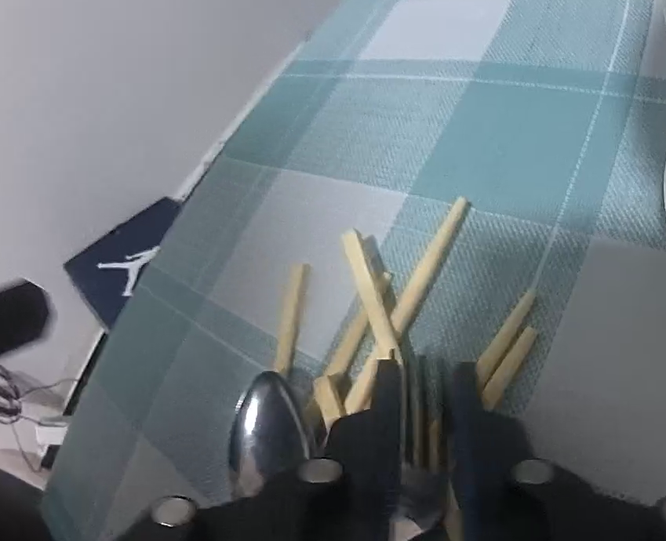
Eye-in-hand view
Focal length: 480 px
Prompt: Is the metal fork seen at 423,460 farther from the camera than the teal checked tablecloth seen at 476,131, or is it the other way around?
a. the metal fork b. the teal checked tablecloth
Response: b

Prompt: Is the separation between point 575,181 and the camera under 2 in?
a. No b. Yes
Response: a

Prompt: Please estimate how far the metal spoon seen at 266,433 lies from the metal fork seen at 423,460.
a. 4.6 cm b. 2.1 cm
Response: a

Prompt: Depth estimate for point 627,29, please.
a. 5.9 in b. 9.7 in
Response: a

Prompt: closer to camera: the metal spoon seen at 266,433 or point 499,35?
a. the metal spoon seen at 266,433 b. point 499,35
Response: a

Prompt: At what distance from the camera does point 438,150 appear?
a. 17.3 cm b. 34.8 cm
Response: a

